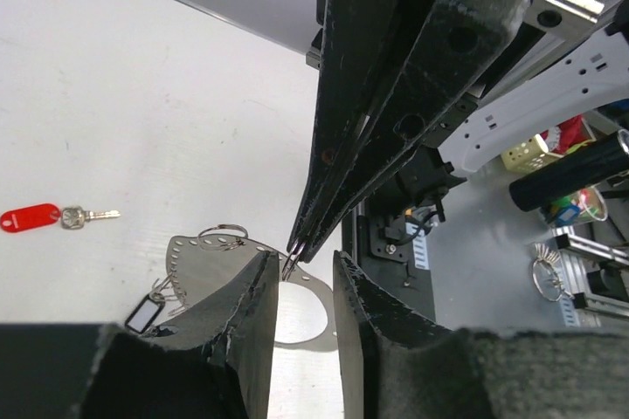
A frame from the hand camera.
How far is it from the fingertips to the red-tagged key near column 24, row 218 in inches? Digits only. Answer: 13.4
